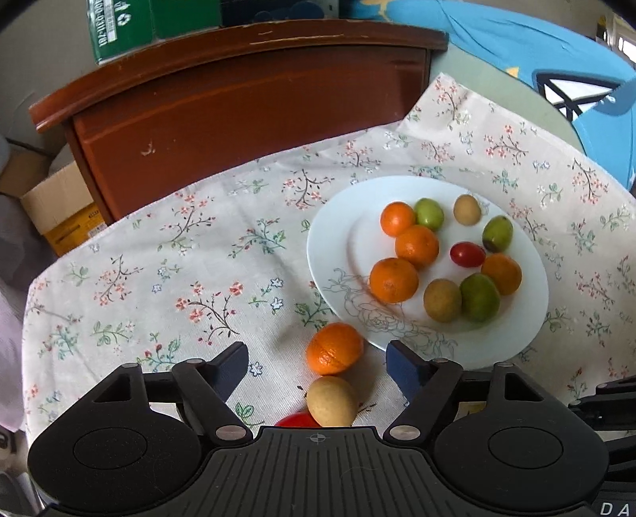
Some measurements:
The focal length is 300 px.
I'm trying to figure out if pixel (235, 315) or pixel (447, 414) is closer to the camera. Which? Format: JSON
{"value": "pixel (447, 414)"}
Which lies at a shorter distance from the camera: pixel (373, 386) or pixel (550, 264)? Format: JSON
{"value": "pixel (373, 386)"}
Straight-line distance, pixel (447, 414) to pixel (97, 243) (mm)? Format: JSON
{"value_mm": 331}
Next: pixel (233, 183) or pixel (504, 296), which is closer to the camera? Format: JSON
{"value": "pixel (504, 296)"}
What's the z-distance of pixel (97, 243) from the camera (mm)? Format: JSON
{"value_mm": 249}
